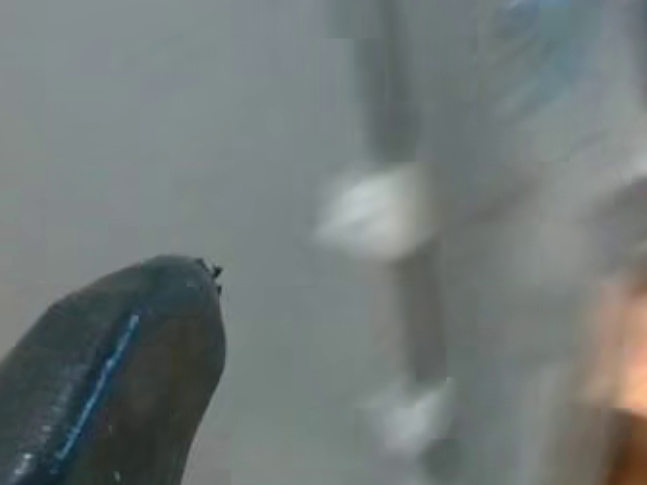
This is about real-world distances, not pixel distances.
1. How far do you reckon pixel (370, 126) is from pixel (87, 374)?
about 8.9 inches
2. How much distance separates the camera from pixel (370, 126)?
about 11.3 inches
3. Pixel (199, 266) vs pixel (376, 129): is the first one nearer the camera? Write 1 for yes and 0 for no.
1
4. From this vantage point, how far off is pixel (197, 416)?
about 3.8 inches
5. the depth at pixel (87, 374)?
about 2.7 inches
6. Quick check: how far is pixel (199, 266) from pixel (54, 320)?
about 0.9 inches
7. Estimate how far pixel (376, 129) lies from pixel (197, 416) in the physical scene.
about 8.0 inches
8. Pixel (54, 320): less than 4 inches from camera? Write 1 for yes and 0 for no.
1
